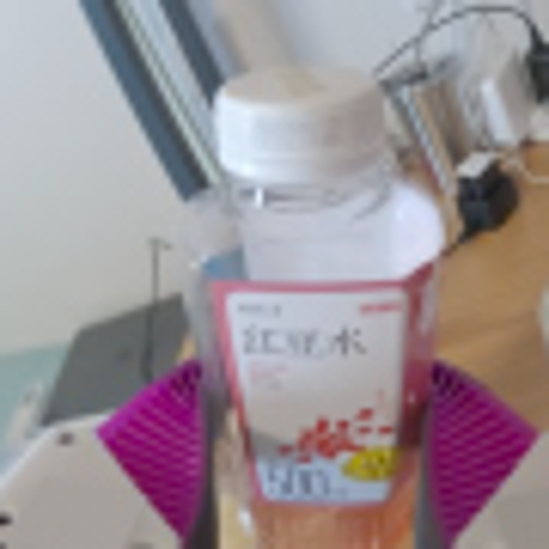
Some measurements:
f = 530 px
Prompt: How far does the camera sit from pixel <155, 497>? (Unit: centimetres) Reply in plain English.
Response: In camera coordinates, pixel <155, 497> has a depth of 9.4 cm.

Prompt: Where along the depth axis is pixel <314, 33>, counting from the camera? (Unit: centimetres) Reply in plain English.
Response: Relative to the camera, pixel <314, 33> sits at a depth of 55.5 cm.

Prompt: Find the distance between pixel <265, 15> and the camera. (Unit: centimetres) Reply in plain English.
Response: Pixel <265, 15> has a depth from the camera of 55.1 cm.

Prompt: What distance is pixel <173, 283> from the camera at? (Unit: centimetres) Reply in plain English.
Response: The distance between the lens and pixel <173, 283> is 79.2 cm.

Prompt: From where this photo was taken, how far away is pixel <125, 70>? (Unit: centimetres) Reply in plain English.
Response: The distance between the camera and pixel <125, 70> comes out to 39.7 cm.

